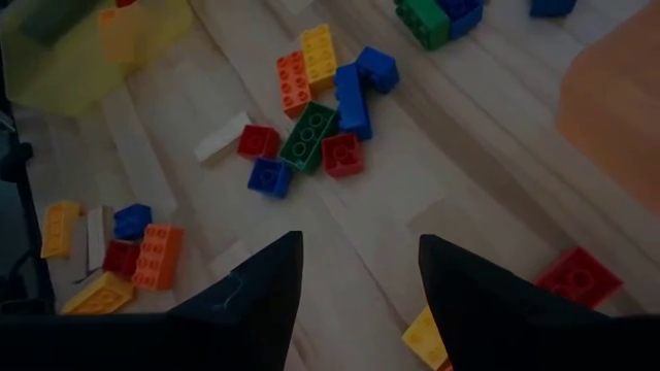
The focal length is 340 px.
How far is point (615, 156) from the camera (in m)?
0.25
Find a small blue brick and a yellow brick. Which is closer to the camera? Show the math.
Small blue brick: pixel (376, 65), depth: about 29.7 cm
Yellow brick: pixel (317, 39), depth: about 34.3 cm
Comparison: 29.7 < 34.3
Answer: small blue brick
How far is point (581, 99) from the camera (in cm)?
26.3
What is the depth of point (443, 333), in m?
0.09
